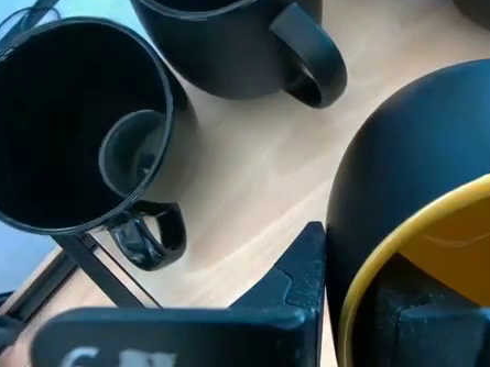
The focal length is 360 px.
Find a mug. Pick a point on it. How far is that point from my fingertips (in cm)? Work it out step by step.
Where the fingertips would meet: at (331, 235), depth ≈ 11.0 cm
Mug: at (78, 76), depth ≈ 20.8 cm
Ahead = object depth - fingertip depth = 20.8 - 11.0 = 9.8 cm
Right of the fingertips ≈ -13.9 cm
Down from the fingertips ≈ -7.6 cm
Total distance = √(ahead² + right² + down²) = √(9.8² + (-13.9)² + (-7.6)²) = 18.6 cm
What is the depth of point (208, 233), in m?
0.245
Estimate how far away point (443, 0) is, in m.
0.264
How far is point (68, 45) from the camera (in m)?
0.190
